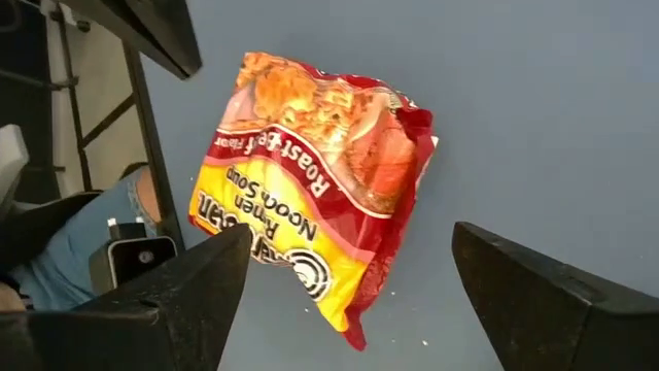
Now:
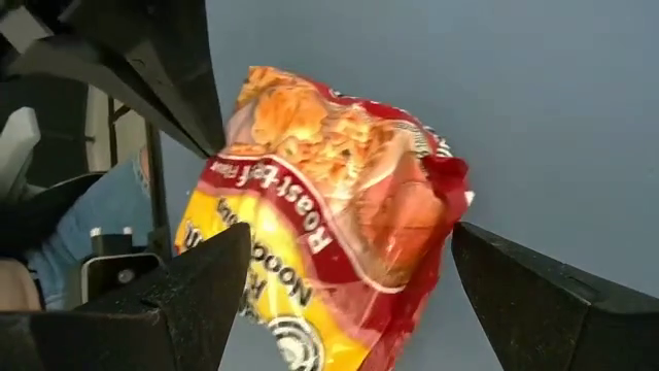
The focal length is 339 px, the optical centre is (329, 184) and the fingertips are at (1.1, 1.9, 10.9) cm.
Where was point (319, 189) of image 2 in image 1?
[316, 147]
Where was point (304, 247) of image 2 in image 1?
[307, 194]
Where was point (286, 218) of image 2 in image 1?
[291, 174]
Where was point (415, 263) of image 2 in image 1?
[398, 193]
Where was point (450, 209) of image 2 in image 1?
[420, 148]
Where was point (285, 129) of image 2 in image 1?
[283, 102]
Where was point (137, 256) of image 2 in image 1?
[153, 239]
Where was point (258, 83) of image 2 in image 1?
[255, 68]
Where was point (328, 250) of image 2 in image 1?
[328, 193]
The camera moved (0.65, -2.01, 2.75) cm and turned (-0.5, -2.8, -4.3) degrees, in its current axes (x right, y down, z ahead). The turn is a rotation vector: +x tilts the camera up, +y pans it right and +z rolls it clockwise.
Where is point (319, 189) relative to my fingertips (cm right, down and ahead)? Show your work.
Match in image 1: (316, 147)
Lens distortion: small
With the camera's turn undone = (316, 147) rotated by (0.5, 2.8, 4.3) degrees = (335, 144)
Parallax in y = 144 - 189 = -45 px
Pixels from centre = 144 - 184 = -40 px
Depth = (focal length * move down - pixels from centre * move ahead) / parallax = (339 * (-2.01) - (-40) * 2.75) / (-45) = (-681.39 - (-110)) / (-45) = -571.39 / (-45) = 12.7 cm
Right of the camera = (x - centre x) * depth / focal length = (319 - 329) * 12.7 / 339 = -0.4 cm
Down from the camera = (y - centre y) * depth / focal length = (189 - 184) * 12.7 / 339 = 0.2 cm
Offset = (right, down, depth) - fingertips = (-0.4, 0.2, 12.7) - (1.1, 1.9, 10.9) = (-1.5, -1.7, 1.8) cm
Between the fingers? no
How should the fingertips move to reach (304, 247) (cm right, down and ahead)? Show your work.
Match in image 1: (307, 194)
Lens distortion: small
With the camera's turn undone = (307, 194) rotated by (0.5, 2.8, 4.3) degrees = (323, 190)
Parallax in y = 190 - 247 = -57 px
Pixels from centre = 190 - 184 = 6 px
Depth = (focal length * move down - pixels from centre * move ahead) / parallax = (339 * (-2.01) - 6 * 2.75) / (-57) = (-681.39 - 16.5) / (-57) = -697.89 / (-57) = 12.2 cm
Right of the camera = (x - centre x) * depth / focal length = (304 - 329) * 12.2 / 339 = -0.9 cm
Down from the camera = (y - centre y) * depth / focal length = (247 - 184) * 12.2 / 339 = 2.3 cm
Offset = (right, down, depth) - fingertips = (-0.9, 2.3, 12.2) - (1.1, 1.9, 10.9) = (-2.0, 0.4, 1.3) cm
Between the fingers? maybe
